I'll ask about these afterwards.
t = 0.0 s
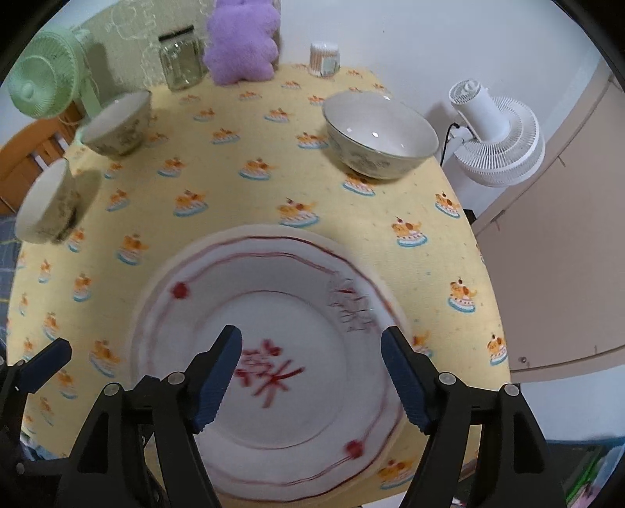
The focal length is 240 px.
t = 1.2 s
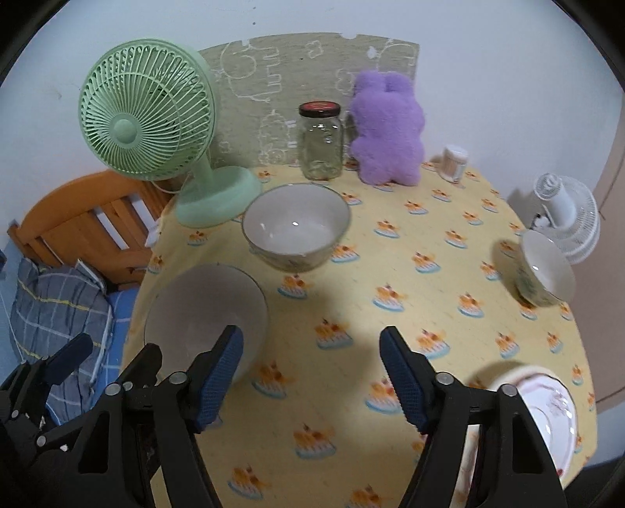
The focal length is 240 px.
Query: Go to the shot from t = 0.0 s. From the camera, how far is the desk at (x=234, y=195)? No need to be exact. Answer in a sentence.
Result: The camera is separated from the desk at (x=234, y=195) by 0.23m.
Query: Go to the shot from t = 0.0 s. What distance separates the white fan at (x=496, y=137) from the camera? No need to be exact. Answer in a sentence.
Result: Along the camera's viewing axis, the white fan at (x=496, y=137) is 0.38m out.
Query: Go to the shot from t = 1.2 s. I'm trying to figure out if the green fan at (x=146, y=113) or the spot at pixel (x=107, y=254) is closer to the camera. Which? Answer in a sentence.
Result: Checking the green fan at (x=146, y=113) against the spot at pixel (x=107, y=254), the one with less depth is the green fan at (x=146, y=113).
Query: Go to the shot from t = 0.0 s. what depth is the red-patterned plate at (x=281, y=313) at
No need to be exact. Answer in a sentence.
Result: From the lens, the red-patterned plate at (x=281, y=313) is about 0.16m away.
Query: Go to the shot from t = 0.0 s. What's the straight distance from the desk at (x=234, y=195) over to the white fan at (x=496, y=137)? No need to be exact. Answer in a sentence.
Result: In the real scene, the desk at (x=234, y=195) and the white fan at (x=496, y=137) are separated by 0.59m, point to point.
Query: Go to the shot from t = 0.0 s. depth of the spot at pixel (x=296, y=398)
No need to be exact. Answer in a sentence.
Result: From where the picture was taken, the spot at pixel (x=296, y=398) is about 0.14m away.
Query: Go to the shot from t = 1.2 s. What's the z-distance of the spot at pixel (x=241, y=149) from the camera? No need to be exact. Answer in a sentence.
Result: The depth of the spot at pixel (x=241, y=149) is 0.45m.
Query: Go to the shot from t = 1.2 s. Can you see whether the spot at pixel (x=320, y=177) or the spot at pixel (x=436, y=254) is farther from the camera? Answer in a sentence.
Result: Measured from the camera, the farther of the spot at pixel (x=320, y=177) and the spot at pixel (x=436, y=254) is the spot at pixel (x=320, y=177).
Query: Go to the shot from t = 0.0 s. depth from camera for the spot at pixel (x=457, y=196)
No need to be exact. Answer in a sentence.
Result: The photo places the spot at pixel (x=457, y=196) at a depth of 0.98m.
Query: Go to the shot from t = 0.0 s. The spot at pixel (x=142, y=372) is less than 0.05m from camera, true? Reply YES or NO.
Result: NO
